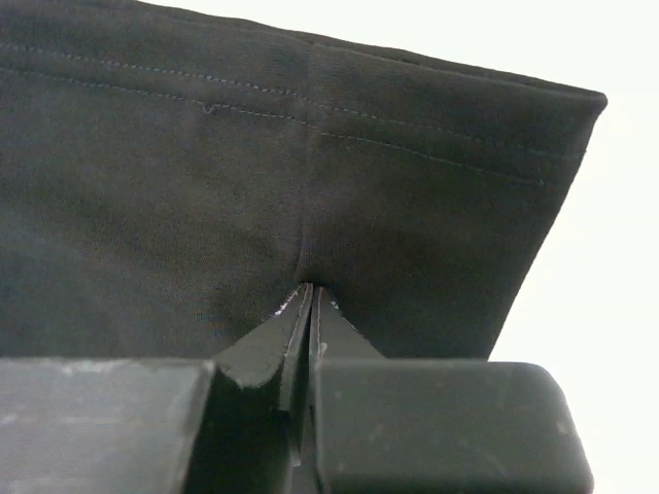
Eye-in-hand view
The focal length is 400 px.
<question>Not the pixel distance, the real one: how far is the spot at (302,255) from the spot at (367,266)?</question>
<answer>2.2 cm.</answer>
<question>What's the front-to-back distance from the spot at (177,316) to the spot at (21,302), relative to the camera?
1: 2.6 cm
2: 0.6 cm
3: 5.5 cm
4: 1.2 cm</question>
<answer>1</answer>
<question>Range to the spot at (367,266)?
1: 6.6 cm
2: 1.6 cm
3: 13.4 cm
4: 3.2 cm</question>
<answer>3</answer>
